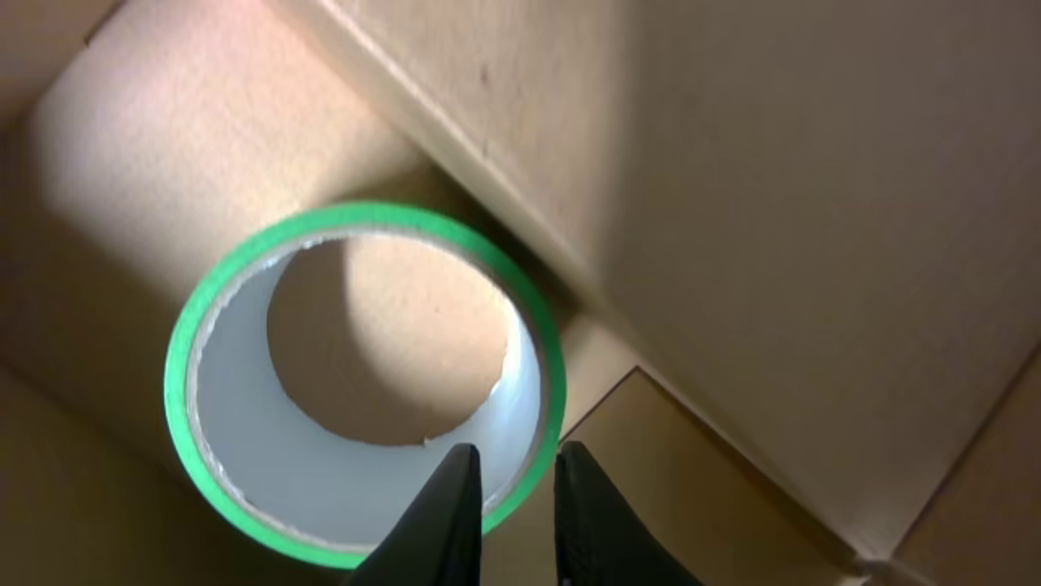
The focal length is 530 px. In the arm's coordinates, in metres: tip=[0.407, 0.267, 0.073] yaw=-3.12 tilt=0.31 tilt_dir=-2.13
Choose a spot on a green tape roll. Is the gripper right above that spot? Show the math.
Green tape roll: pixel (334, 222)
Spot straight below the gripper: (474, 357)
Error right in the picture ≈ -0.033 m
Error up in the picture ≈ 0.047 m
Picture right, in the arm's axes = (cos(yaw), sin(yaw)) = (cos(-3.12), sin(-3.12)) = (-1.000, -0.022)
Picture up, in the arm's axes = (-sin(yaw), cos(yaw)) = (0.022, -1.000)
Move = error right * picture right + error up * picture up = -0.033 * (-1.000, -0.022) + 0.047 * (0.022, -1.000) = (0.034, -0.046) m
Target = tip + move = (0.407, 0.267) + (0.034, -0.046) = (0.441, 0.221) m
Distance to move = sqrt(0.034^2 + (-0.046)^2) = 0.057 m
Lined up (within 0.02 m)? 0.057 >= 0.02, so no
